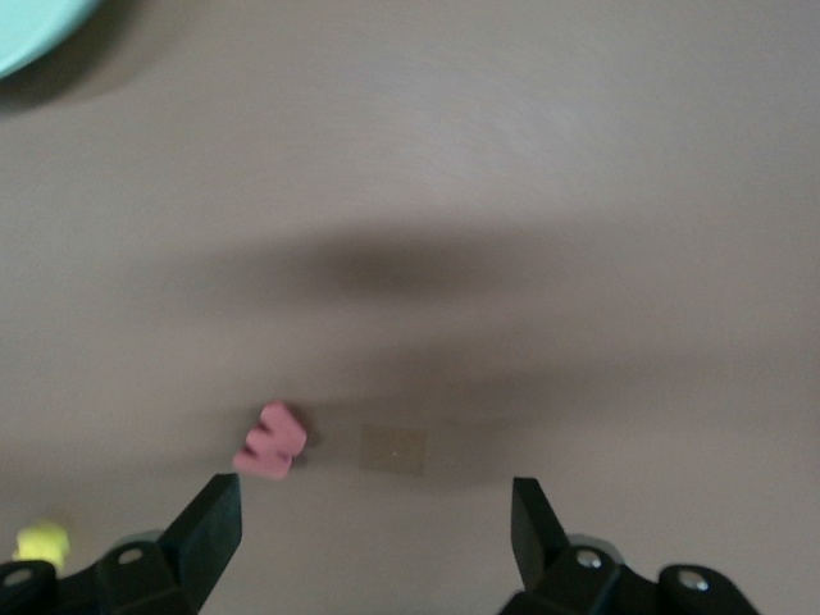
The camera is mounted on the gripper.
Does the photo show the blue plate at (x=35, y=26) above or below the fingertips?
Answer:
above
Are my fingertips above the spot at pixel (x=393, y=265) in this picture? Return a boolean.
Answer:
false
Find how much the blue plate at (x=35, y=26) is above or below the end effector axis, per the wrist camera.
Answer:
up 16.4 cm
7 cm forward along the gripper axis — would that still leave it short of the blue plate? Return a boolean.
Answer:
false
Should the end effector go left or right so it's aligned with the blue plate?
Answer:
left
